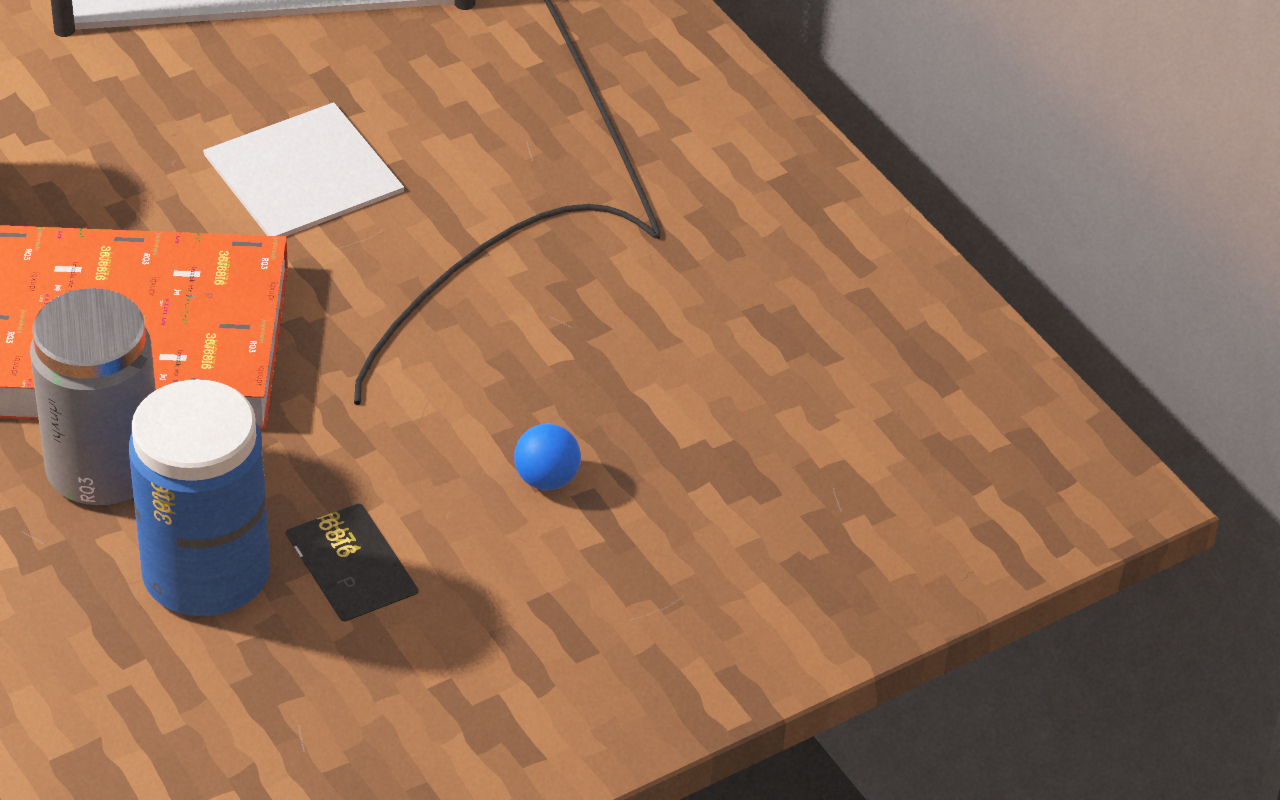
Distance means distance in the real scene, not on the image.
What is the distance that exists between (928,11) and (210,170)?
525mm

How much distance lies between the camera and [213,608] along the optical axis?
2.22 metres

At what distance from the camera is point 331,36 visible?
8.610 feet

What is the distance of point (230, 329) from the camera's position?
93.13 inches

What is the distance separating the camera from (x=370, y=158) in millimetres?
2526

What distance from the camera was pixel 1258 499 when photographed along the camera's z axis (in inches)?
95.91

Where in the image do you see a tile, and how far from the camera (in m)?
(303, 171), 2.514 m

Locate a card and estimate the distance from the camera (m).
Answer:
(352, 562), 2.264 m

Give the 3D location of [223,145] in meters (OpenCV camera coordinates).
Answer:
(-0.293, -0.179, 2.531)

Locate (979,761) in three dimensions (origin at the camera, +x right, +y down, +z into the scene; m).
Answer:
(0.279, 0.297, 2.956)

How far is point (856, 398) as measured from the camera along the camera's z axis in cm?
238.0

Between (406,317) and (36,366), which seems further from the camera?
(406,317)

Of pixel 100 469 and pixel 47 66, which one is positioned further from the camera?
pixel 47 66

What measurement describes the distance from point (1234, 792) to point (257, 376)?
0.79 metres

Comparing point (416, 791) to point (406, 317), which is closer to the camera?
point (416, 791)

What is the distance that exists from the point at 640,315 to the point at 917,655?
0.34 meters

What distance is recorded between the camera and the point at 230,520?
7.117ft

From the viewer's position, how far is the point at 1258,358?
2.37m

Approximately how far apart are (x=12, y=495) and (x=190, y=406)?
0.637 feet
